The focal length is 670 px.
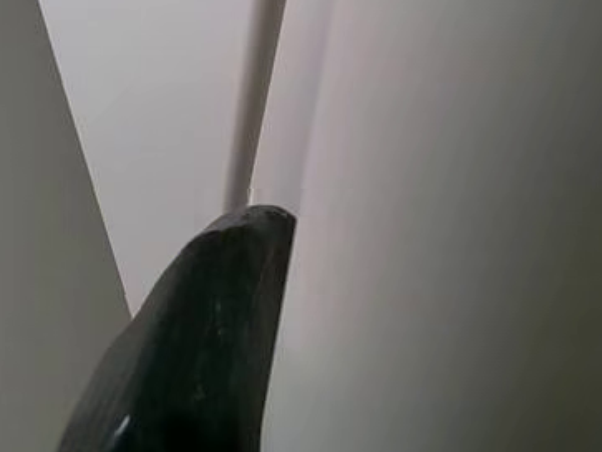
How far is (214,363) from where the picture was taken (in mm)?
64

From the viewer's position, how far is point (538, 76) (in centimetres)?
5.4

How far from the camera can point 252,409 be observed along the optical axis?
6.5 cm

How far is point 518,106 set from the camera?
5.5cm

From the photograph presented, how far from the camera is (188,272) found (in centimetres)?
7.3

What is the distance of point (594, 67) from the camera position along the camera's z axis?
5.4 cm

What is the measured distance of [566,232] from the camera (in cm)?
5.7

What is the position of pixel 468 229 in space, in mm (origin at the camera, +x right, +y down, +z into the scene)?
(15, 0, 58)

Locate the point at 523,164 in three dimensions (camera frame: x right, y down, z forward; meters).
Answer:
(0.019, -0.005, 0.056)

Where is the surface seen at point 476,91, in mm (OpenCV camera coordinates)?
(15, -12, 56)

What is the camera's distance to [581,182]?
0.06m

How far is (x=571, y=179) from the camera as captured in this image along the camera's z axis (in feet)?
0.18
